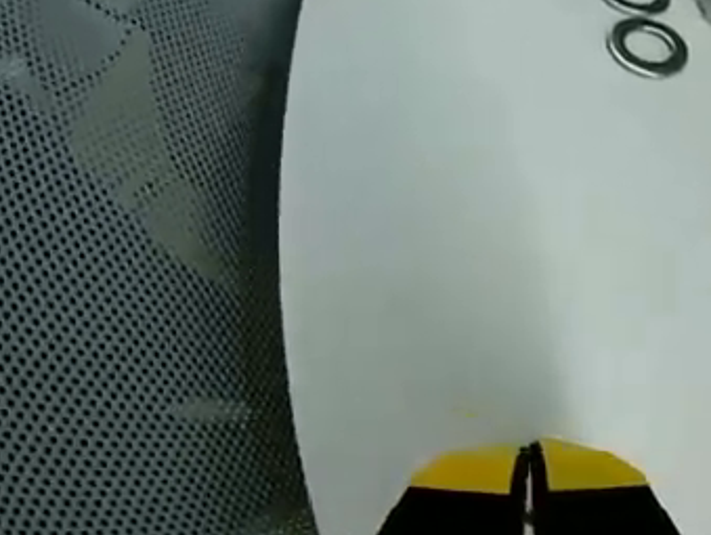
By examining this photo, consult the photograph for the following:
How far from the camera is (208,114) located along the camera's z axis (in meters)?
0.189

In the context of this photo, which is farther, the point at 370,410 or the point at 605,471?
the point at 370,410

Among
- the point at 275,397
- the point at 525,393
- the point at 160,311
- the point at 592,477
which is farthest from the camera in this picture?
the point at 275,397

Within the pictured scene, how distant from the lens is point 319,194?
0.551ft

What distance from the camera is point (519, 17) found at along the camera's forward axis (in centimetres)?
16.5

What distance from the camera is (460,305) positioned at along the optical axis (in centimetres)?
13.7

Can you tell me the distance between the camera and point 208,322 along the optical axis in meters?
0.169

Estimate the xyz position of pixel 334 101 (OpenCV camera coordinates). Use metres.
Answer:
(-0.012, -0.069, 0.180)

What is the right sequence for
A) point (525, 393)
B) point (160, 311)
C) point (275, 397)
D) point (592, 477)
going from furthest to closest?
point (275, 397) > point (160, 311) > point (525, 393) > point (592, 477)

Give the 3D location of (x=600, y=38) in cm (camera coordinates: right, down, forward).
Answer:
(9.7, -9.9, 14.9)

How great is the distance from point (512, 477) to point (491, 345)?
5.0 centimetres

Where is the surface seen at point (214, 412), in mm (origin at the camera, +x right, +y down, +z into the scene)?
(-57, 54, 159)

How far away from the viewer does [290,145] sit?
0.593 feet

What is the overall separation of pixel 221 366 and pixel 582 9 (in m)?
0.215

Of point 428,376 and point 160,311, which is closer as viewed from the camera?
point 428,376

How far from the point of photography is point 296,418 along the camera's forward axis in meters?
0.146

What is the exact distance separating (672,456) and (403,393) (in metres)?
0.087

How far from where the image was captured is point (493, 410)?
125 millimetres

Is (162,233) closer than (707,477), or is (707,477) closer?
(707,477)

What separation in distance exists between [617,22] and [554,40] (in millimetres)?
32

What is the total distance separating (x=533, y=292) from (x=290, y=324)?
8.4 centimetres

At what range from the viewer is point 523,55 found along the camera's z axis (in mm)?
158

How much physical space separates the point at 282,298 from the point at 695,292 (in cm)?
14.2
